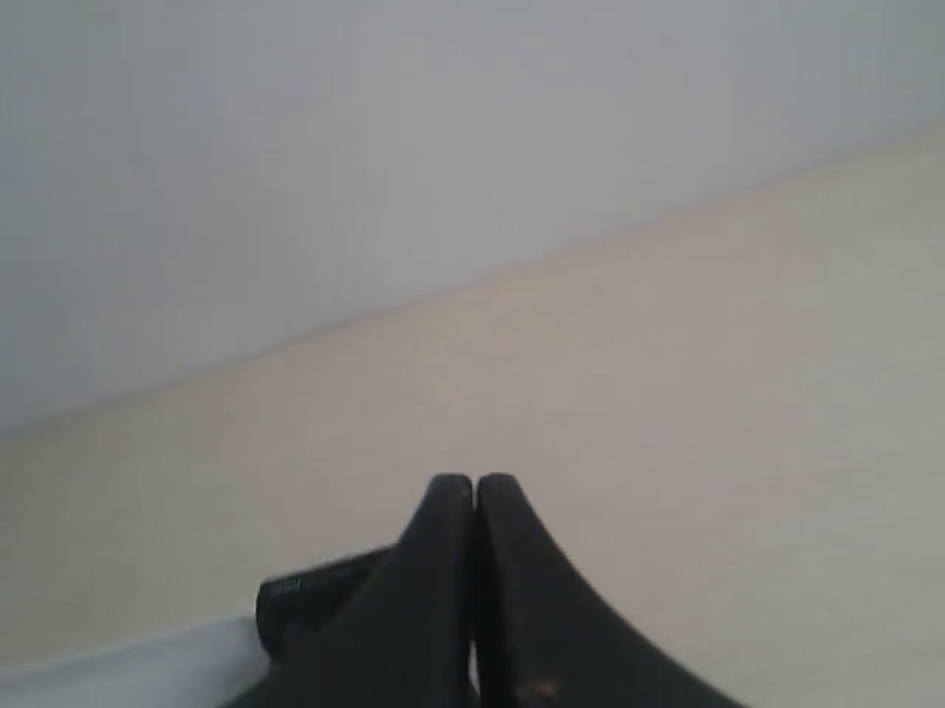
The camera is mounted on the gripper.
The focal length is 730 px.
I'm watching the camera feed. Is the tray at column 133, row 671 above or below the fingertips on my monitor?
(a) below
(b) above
(a)
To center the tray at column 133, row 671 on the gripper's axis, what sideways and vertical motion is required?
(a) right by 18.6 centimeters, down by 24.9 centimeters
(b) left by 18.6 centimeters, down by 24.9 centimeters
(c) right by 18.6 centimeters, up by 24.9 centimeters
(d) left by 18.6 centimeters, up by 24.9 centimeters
(b)
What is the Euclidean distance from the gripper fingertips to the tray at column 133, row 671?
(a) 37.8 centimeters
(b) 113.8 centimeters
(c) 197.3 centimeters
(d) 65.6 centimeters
(a)
